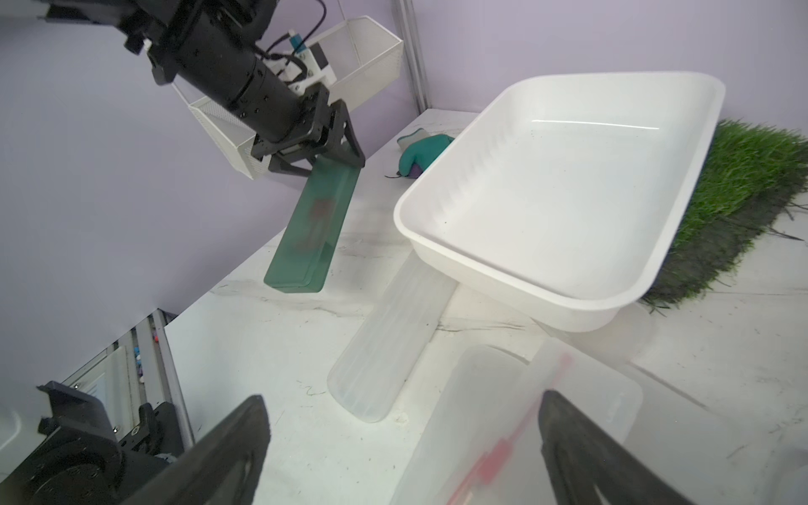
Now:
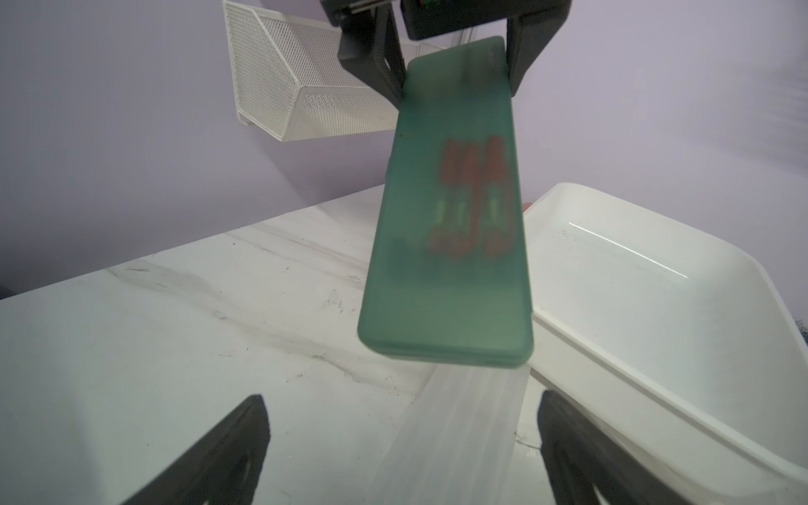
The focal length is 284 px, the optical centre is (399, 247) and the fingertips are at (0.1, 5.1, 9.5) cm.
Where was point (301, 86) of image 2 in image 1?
[237, 147]
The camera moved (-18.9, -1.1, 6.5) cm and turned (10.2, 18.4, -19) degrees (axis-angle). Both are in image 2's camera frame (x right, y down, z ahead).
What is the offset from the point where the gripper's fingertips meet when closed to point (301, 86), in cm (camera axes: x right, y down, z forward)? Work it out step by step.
Match in image 1: (237, 147)
Lens distortion: small
With the camera's turn undone = (237, 147) rotated by (-10.2, -18.4, 19) degrees = (151, 112)
Parallax in x = 151 - 301 = -150 px
Pixels from centre = 151 - 399 = -248 px
Depth = (focal length * move right - pixels from centre * move ahead) / parallax = (284 * (-18.9) - (-248) * 6.5) / (-150) = (-5367.6 - (-1612)) / (-150) = -3755.6 / (-150) = 25.0 cm
Right of the camera ~ -8.7 cm
Down from the camera ~ -13.1 cm
From the fingertips = (right, down, depth) - fingertips = (-8.7, -13.1, 25.0) - (0.1, 5.1, 9.5) = (-8.8, -18.2, 15.5) cm
Between the fingers? no
